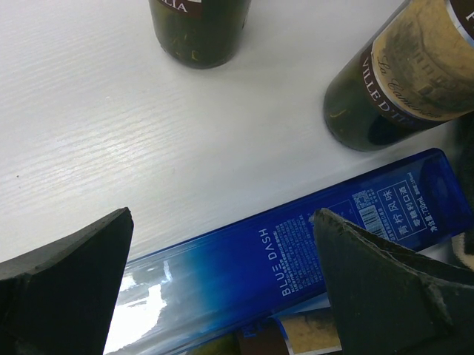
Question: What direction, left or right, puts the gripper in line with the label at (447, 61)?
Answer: Right.

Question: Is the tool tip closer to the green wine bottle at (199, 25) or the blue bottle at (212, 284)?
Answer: The blue bottle.

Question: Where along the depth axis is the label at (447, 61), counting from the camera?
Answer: Approximately 0.145 metres.

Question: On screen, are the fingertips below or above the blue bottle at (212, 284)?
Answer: Above.

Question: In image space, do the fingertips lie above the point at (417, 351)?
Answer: Yes.

